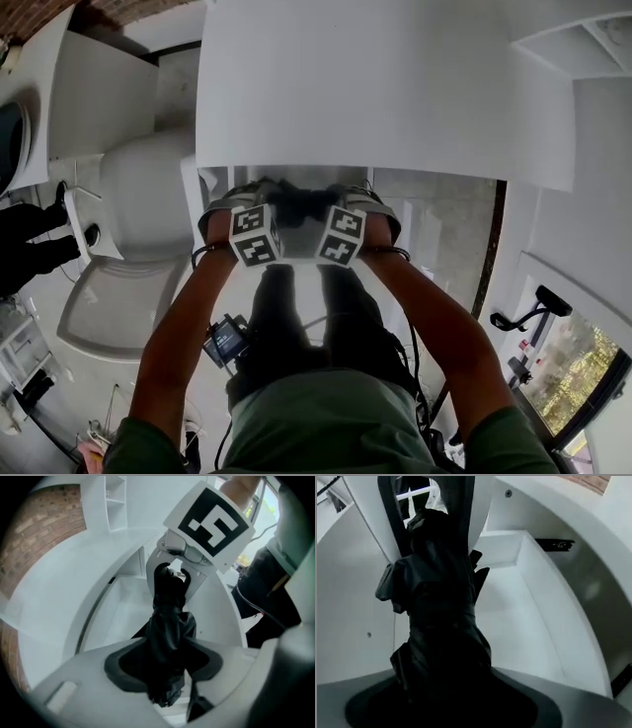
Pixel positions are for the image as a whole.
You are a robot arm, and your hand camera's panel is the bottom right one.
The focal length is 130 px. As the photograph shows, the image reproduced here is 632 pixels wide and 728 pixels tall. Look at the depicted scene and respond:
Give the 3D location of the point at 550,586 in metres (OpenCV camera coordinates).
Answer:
(0.133, -0.026, 0.218)

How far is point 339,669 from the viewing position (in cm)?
8.9

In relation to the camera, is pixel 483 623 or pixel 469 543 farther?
pixel 483 623

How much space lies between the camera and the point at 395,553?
0.299 feet

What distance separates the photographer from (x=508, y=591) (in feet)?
0.879

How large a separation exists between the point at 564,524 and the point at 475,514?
1.099ft

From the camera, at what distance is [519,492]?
0.713ft

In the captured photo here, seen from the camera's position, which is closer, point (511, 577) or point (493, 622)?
point (493, 622)

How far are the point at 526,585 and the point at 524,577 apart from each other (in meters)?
0.020

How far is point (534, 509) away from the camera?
248 mm

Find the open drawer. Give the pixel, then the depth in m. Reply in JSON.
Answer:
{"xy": [524, 611], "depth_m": 0.247}

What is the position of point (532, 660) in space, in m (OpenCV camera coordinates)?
(0.099, 0.097, 0.204)

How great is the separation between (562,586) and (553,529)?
0.200m

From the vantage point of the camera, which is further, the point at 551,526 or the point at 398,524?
the point at 551,526

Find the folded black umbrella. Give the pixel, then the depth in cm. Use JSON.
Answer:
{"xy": [439, 611], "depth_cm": 9.4}

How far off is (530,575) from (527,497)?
166 millimetres

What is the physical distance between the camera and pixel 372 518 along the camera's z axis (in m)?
0.065

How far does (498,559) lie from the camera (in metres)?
0.291

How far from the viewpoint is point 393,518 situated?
0.073 metres
